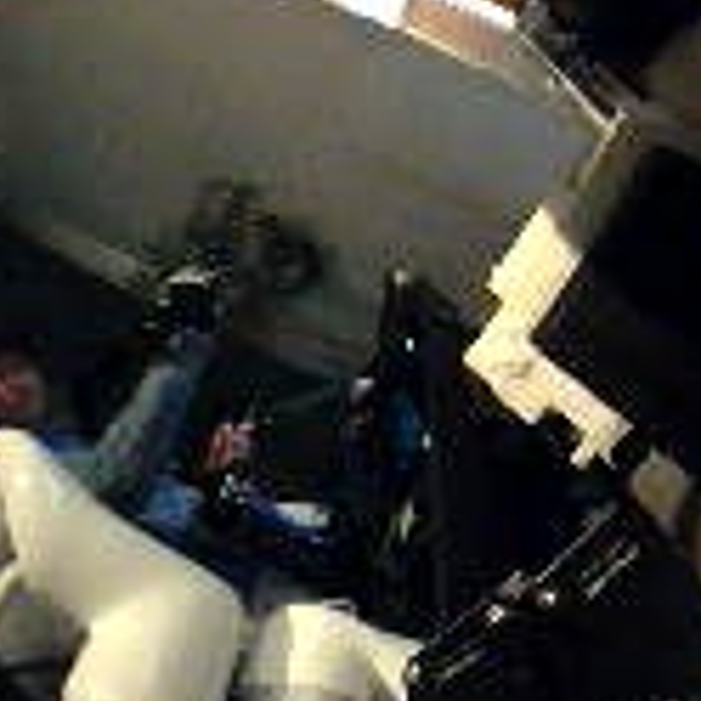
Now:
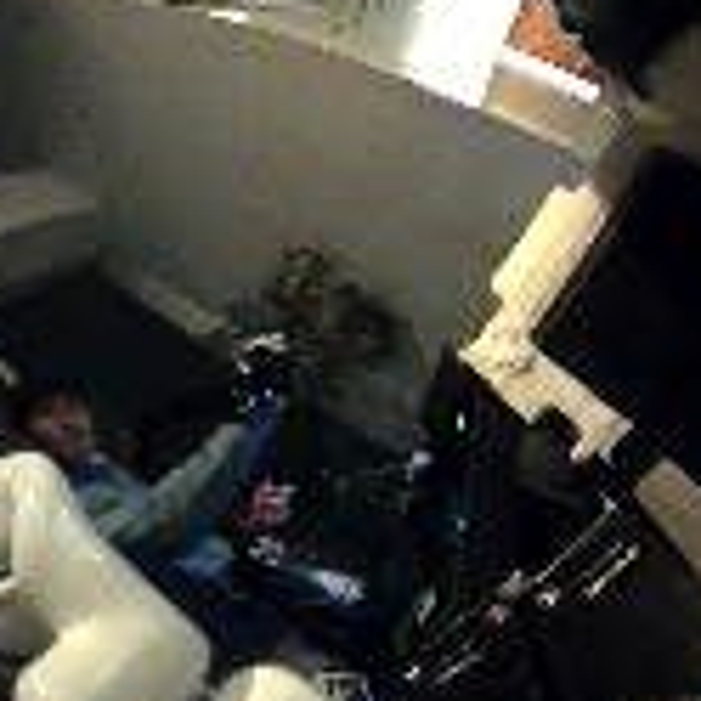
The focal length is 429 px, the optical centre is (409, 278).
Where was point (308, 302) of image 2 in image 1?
[229, 236]
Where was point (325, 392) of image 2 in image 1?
[250, 324]
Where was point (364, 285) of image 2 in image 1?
[287, 214]
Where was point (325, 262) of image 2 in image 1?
[245, 194]
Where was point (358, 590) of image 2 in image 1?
[325, 518]
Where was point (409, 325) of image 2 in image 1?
[335, 251]
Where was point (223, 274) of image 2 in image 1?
[136, 211]
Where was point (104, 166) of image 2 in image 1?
[6, 107]
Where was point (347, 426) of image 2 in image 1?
[275, 355]
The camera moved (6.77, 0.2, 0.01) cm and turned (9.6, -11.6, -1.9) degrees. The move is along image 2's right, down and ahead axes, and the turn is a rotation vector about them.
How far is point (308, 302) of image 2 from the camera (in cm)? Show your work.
In image 1: (229, 236)
Lens distortion: too large to triangulate
Depth ≈ 212.8 cm
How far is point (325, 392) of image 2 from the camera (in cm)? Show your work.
In image 1: (250, 324)
Lens distortion: small
Without the rotation = (250, 324) rotated by (-9.6, 11.6, 1.9) degrees = (337, 391)
Disparity in x = 337 - 325 = 12 px
Pixels from centre = 337 - 409 = -72 px
Depth = (focal length · move right - pixels from centre · move ahead) / disparity = (429 · 6.77 - (-72) · 0.01) / 12 = (2904.33 - (-0.72)) / 12 = 2905.05 / 12 = 242.1 cm
